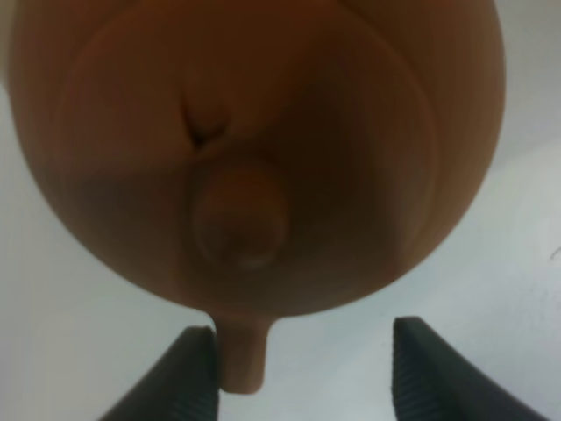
camera range to the spot at (365, 327) - 19.5 cm
camera range to the spot at (525, 155) - 15.4 cm
camera range to the spot at (209, 395) - 10.0 cm
camera range to the spot at (472, 297) - 18.8 cm
